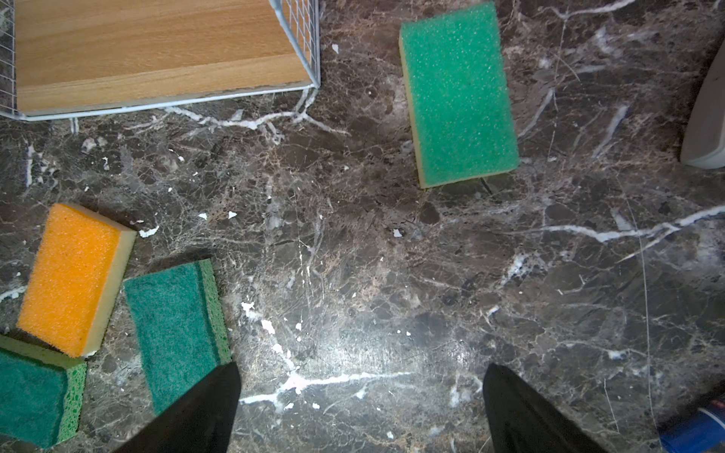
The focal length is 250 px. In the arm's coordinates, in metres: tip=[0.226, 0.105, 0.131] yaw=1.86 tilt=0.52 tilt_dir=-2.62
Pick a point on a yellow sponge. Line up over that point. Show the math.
Yellow sponge: pixel (87, 244)
Where the gripper would land: (379, 302)
Gap right in the picture ~ -0.261 m
Gap up in the picture ~ 0.044 m
Picture right, in the arm's axes = (cos(yaw), sin(yaw)) = (cos(1.86), sin(1.86)) = (-0.285, 0.958)
Picture up, in the arm's axes = (-sin(yaw), cos(yaw)) = (-0.958, -0.285)
Move = gap right * picture right + gap up * picture up = -0.261 * (-0.285, 0.958) + 0.044 * (-0.958, -0.285) = (0.032, -0.263) m
Target = tip + move = (0.226, 0.105) + (0.032, -0.263) = (0.258, -0.158) m
Length of the move = sqrt(0.032**2 + (-0.263)**2) = 0.265 m
Lined up to begin with (within 0.02 m)? 0.265 >= 0.02, so no
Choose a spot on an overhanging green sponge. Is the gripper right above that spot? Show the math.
Overhanging green sponge: pixel (172, 298)
Where the gripper would land: (379, 302)
Gap right in the picture ~ -0.176 m
Gap up in the picture ~ 0.002 m
Picture right, in the arm's axes = (cos(yaw), sin(yaw)) = (cos(1.86), sin(1.86)) = (-0.285, 0.958)
Picture up, in the arm's axes = (-sin(yaw), cos(yaw)) = (-0.958, -0.285)
Move = gap right * picture right + gap up * picture up = -0.176 * (-0.285, 0.958) + 0.002 * (-0.958, -0.285) = (0.048, -0.169) m
Target = tip + move = (0.226, 0.105) + (0.048, -0.169) = (0.274, -0.064) m
Length of the move = sqrt(0.048**2 + (-0.169)**2) = 0.176 m
Lined up (within 0.02 m)? 0.176 >= 0.02, so no
